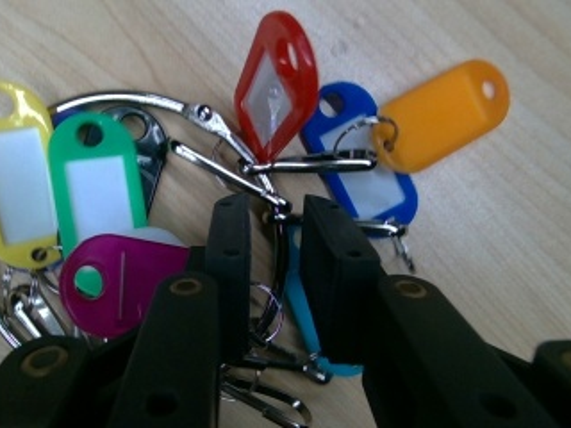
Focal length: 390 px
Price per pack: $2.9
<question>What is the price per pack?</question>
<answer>$2.9</answer>
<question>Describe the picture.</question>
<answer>Black gripper jaws are over a bunch of colourful plastic key tags joined with metal rings and clips on a light wood-grain surface.</answer>
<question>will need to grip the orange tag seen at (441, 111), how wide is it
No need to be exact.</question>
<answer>22 mm</answer>
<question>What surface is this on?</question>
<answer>A light wood-grain surface.</answer>
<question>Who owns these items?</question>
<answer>Can't tell from the photo.</answer>
